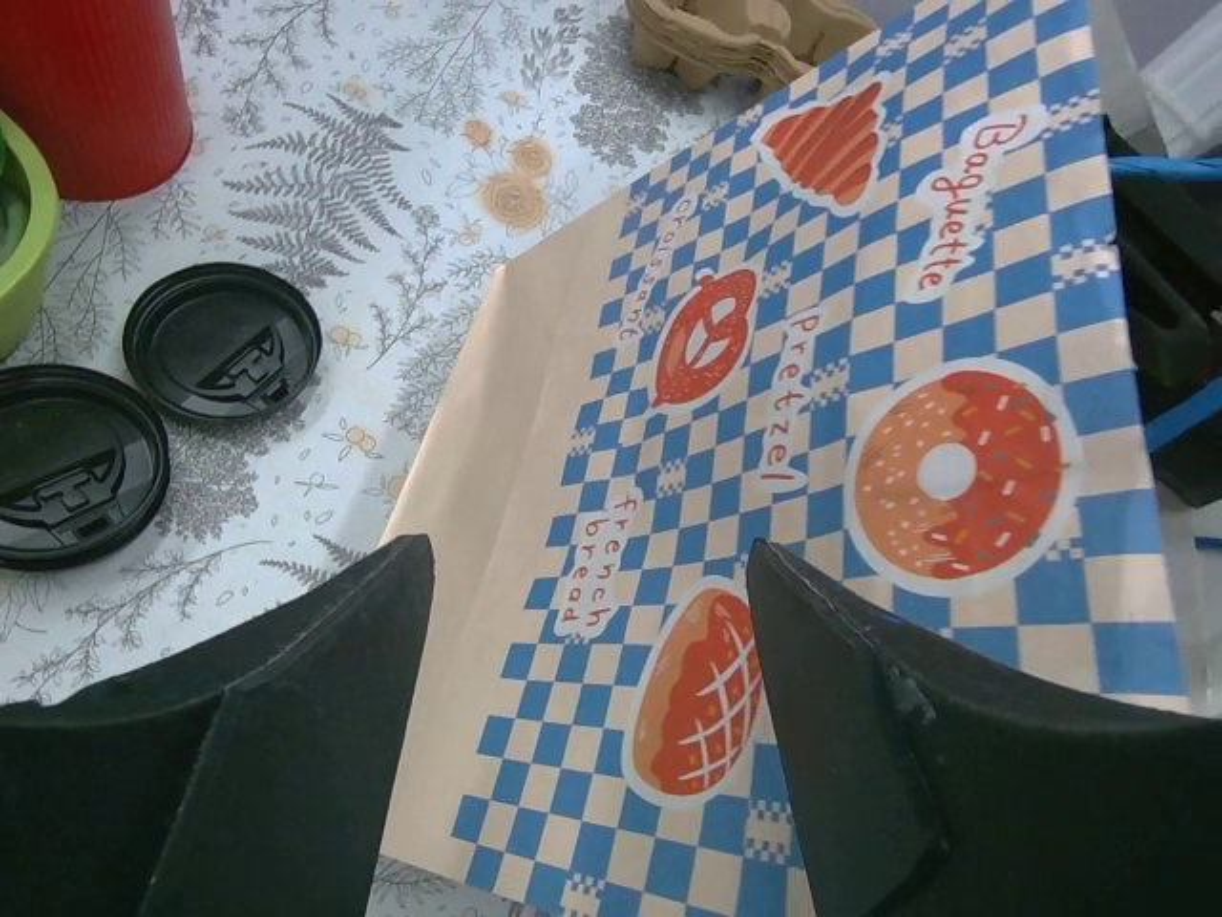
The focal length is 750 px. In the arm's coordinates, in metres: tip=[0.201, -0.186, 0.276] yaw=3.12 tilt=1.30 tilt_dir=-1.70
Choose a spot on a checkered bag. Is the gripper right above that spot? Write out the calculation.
Checkered bag: at (837, 342)
Where the gripper would land: (459, 654)
Offset right in the picture ≈ 0.075 m
Offset up in the picture ≈ 0.070 m
Picture right, in the arm's axes = (cos(yaw), sin(yaw)) = (cos(3.12), sin(3.12)) = (-1.000, 0.022)
Picture up, in the arm's axes = (-sin(yaw), cos(yaw)) = (-0.022, -1.000)
Move = offset right * picture right + offset up * picture up = 0.075 * (-1.000, 0.022) + 0.070 * (-0.022, -1.000) = (-0.077, -0.068) m
Goal = tip + move = (0.201, -0.186) + (-0.077, -0.068) = (0.124, -0.254) m
Length of the move = sqrt((-0.077)^2 + (-0.068)^2) = 0.103 m
Lined up (within 0.02 m)? 0.103 >= 0.02, so no
